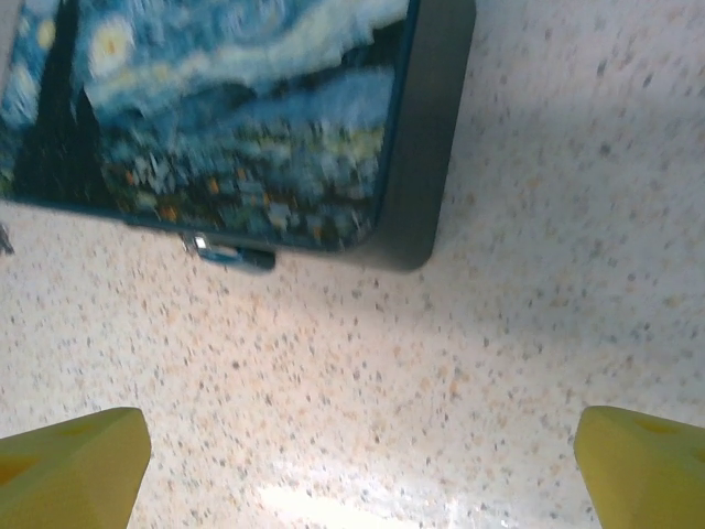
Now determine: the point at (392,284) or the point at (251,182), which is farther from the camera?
the point at (392,284)

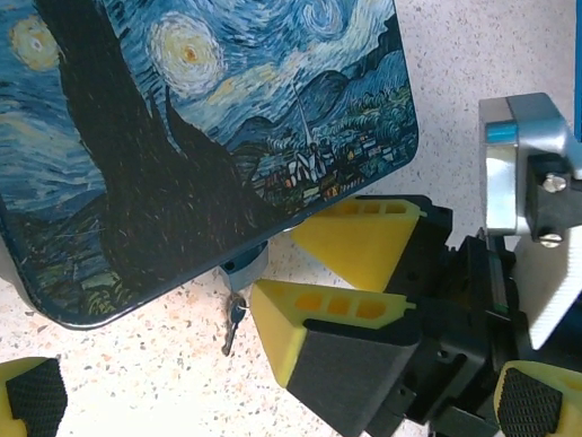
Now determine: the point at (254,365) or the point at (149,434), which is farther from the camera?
the point at (254,365)

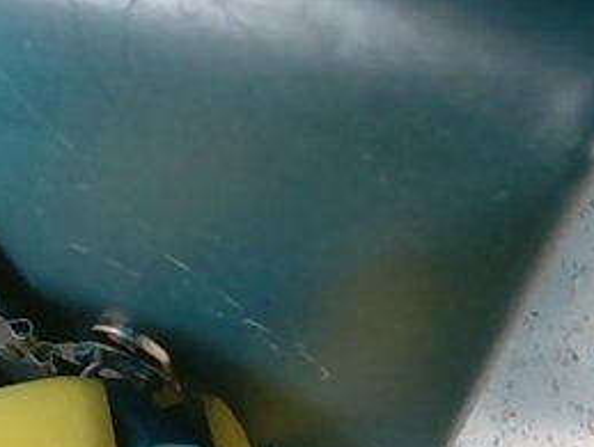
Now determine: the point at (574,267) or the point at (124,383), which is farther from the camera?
the point at (574,267)

